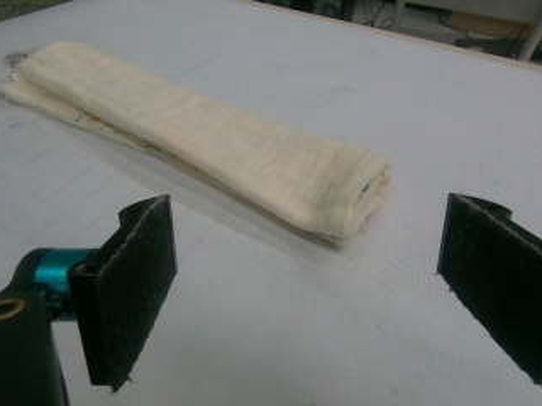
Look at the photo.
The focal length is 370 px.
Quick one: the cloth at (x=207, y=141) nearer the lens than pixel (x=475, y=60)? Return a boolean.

True

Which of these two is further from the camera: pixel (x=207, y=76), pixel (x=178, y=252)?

Pixel (x=207, y=76).

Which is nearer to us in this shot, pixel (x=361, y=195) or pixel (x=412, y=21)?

Pixel (x=361, y=195).

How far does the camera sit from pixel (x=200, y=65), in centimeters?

35 centimeters.

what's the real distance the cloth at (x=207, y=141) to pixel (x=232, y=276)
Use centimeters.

9 centimeters.

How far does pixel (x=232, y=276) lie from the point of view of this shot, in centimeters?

19 centimeters.

